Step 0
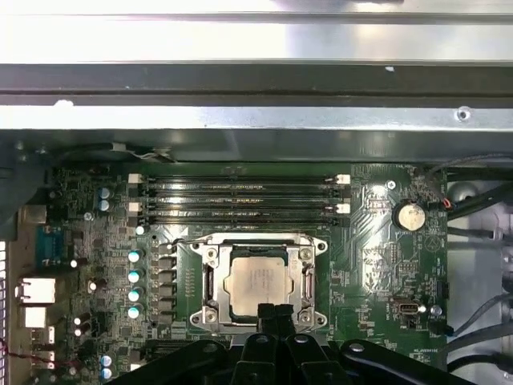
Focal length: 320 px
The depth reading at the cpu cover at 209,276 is 23.7 cm.
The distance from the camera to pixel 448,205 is 21.9 cm.
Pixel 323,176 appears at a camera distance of 23.7 cm.
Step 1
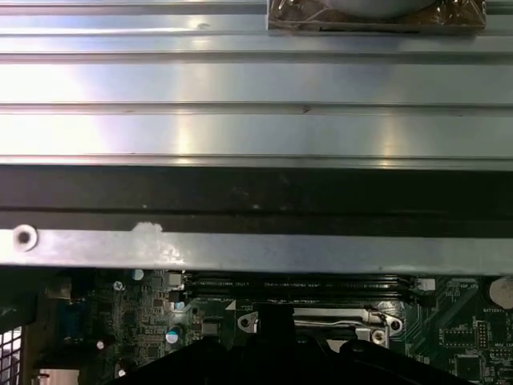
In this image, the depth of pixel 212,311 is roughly 20.2 cm.
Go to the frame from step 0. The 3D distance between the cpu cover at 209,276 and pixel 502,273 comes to 23.3 cm.
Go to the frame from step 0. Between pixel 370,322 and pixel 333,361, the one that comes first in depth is pixel 333,361.
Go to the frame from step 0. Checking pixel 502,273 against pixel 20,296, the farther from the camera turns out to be pixel 502,273.
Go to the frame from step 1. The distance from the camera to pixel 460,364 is 19.6 cm.
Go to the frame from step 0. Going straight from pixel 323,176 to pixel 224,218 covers 8.0 cm.
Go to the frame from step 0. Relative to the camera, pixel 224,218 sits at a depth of 23.9 cm.
